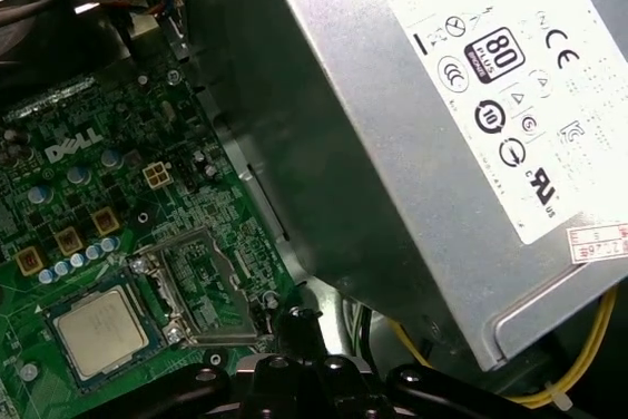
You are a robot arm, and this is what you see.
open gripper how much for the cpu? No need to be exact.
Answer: 3 cm
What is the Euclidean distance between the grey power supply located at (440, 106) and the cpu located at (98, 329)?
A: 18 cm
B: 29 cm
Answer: A
